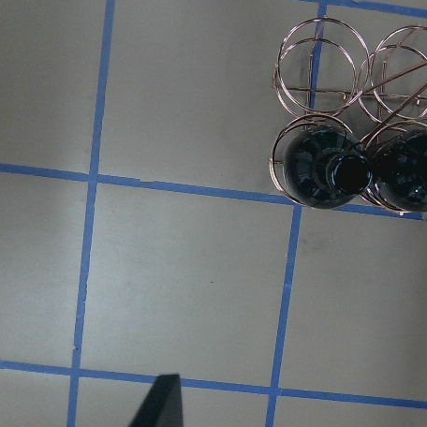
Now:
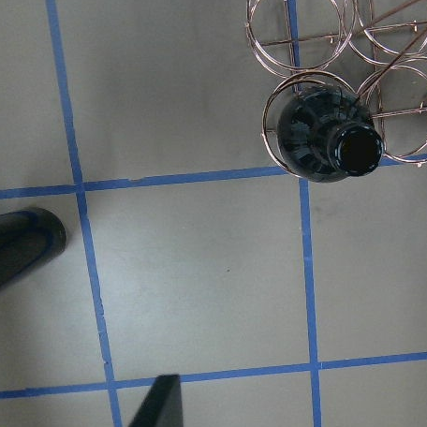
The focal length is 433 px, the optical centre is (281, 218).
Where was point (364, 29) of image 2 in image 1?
[374, 89]
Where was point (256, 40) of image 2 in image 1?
[281, 80]
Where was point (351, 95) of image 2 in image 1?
[353, 139]
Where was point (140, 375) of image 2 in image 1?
[105, 367]
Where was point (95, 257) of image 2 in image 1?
[91, 245]
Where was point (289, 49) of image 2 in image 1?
[307, 96]
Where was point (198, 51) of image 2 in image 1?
[228, 81]
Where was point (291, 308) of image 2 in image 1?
[263, 329]
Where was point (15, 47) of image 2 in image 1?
[68, 45]
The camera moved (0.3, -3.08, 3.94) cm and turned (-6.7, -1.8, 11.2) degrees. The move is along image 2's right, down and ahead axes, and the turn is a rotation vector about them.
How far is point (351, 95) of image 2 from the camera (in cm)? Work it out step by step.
Match in image 1: (353, 139)
Lens distortion: small
Corrected for the turn = (353, 139) rotated by (6.7, 1.8, -11.2) degrees = (347, 71)
Disparity in y = 71 - 95 = -24 px
Pixels from centre = 71 - 218 = -147 px
Depth = (focal length × move down - pixels from centre × move ahead) / disparity = (433 × (-3.08) - (-147) × 3.94) / (-24) = (-1333.64 - (-579.18)) / (-24) = -754.46 / (-24) = 31.4 cm
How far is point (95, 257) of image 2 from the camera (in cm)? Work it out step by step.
Match in image 1: (91, 245)
Lens distortion: small
Corrected for the turn = (91, 245) rotated by (6.7, 1.8, -11.2) degrees = (112, 229)
Disparity in y = 229 - 257 = -28 px
Pixels from centre = 229 - 218 = 11 px
Depth = (focal length × move down - pixels from centre × move ahead) / disparity = (433 × (-3.08) - 11 × 3.94) / (-28) = (-1333.64 - 43.34) / (-28) = -1376.98 / (-28) = 49.2 cm
